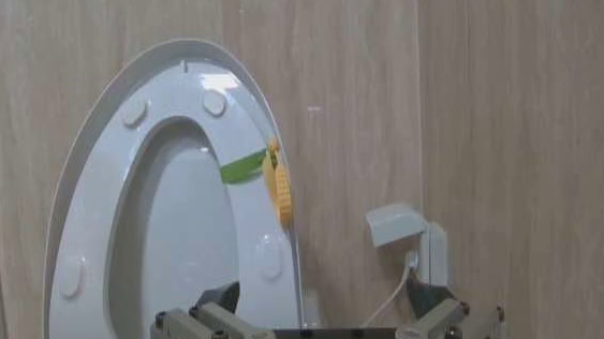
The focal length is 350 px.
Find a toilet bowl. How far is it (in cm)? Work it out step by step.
Pixel: (149, 231)
Endpoints: (47, 244), (292, 231)
Apparent span = sqrt((292 - 47)^2 + (244 - 231)^2) = 245 px
Actual span: about 37.4 cm
Distance = focal length * actual span / apparent span = 350 * 37.4 / 245 = 53.4 cm
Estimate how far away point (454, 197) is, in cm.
66.0
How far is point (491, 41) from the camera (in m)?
0.513
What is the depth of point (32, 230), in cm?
84.4
